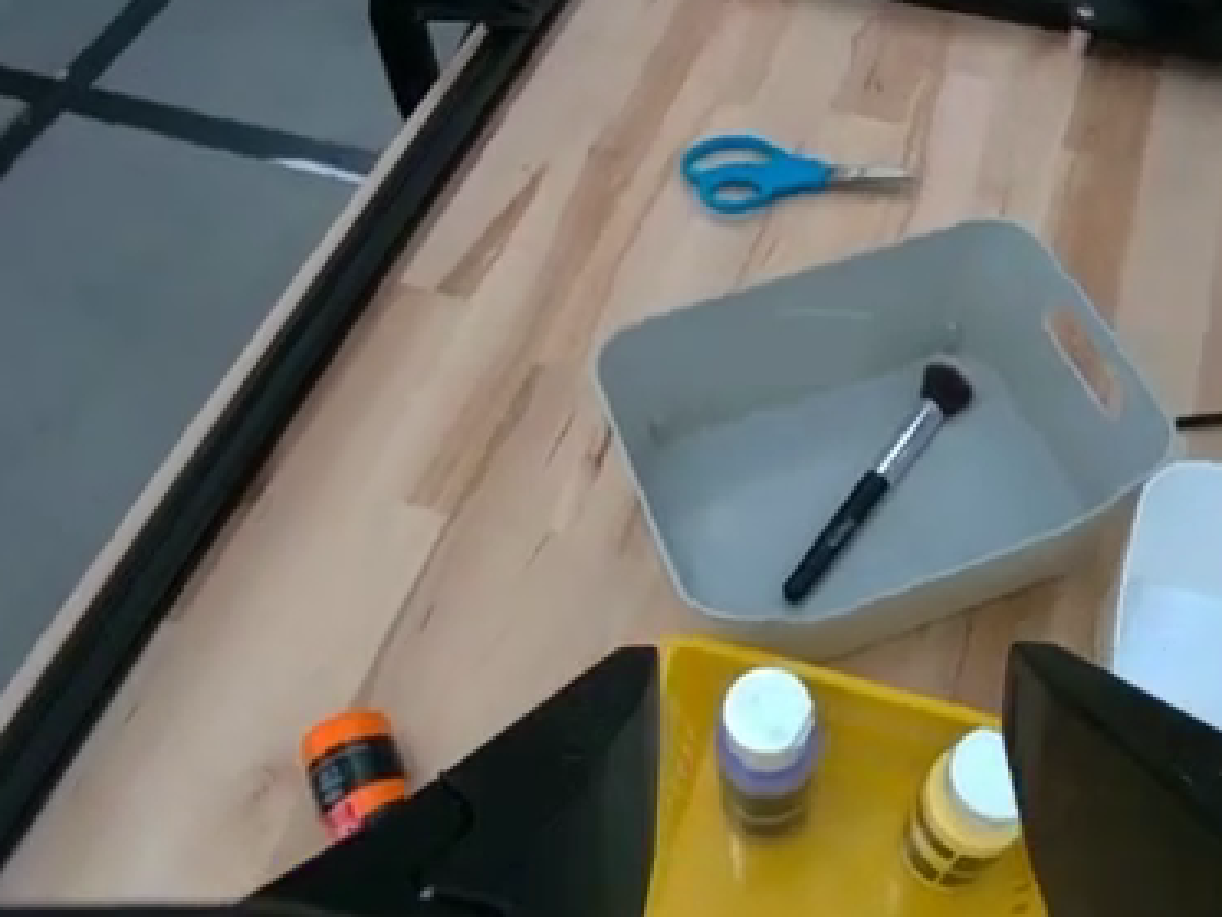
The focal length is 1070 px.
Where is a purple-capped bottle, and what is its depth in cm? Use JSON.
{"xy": [770, 737], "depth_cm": 31.4}
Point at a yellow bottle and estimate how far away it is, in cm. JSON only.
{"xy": [960, 829], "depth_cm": 31.6}
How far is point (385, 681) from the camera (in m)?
0.43
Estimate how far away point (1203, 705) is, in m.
0.42
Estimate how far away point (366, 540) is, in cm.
47.0
